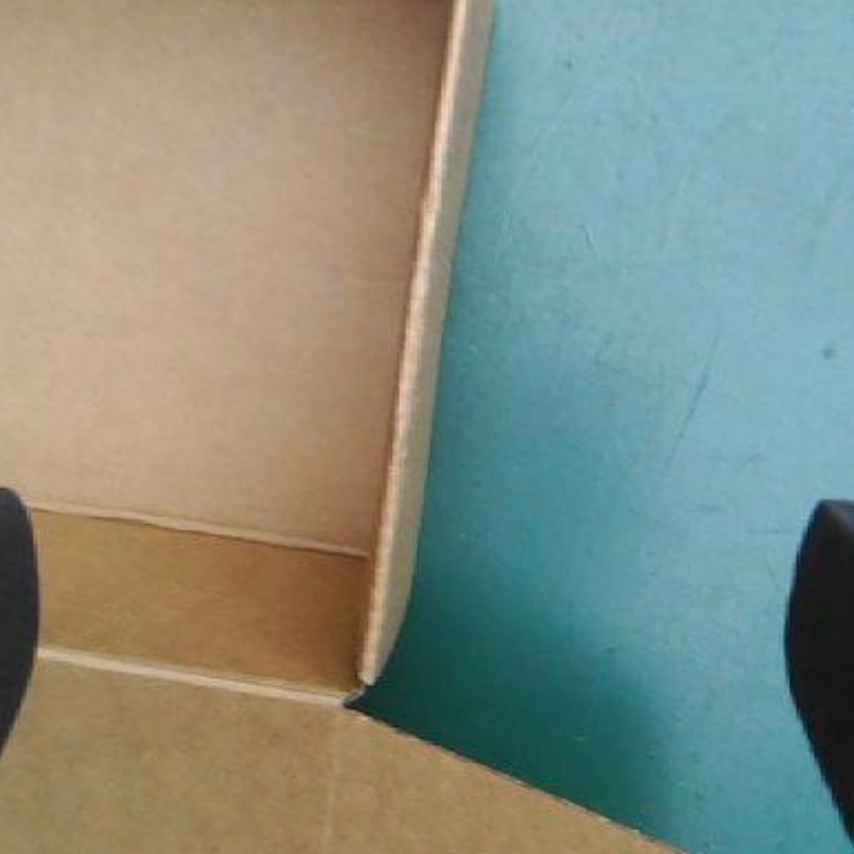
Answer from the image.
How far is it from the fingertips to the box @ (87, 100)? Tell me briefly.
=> My estimate: 10.2 in.
